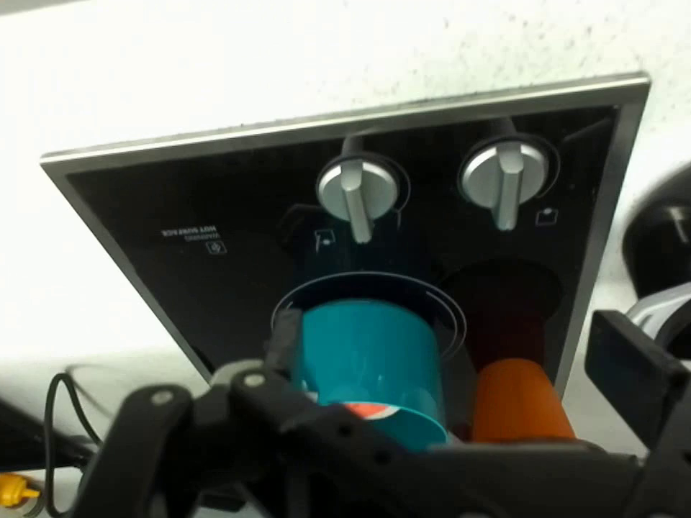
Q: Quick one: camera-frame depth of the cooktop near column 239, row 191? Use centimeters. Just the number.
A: 29.3
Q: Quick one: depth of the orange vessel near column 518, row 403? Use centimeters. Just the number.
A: 37.1
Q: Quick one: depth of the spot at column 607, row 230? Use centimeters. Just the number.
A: 30.2
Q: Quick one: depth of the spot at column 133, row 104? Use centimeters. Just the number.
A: 26.1
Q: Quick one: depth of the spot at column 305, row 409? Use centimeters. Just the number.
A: 9.9
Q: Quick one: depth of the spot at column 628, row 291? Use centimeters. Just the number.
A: 35.0
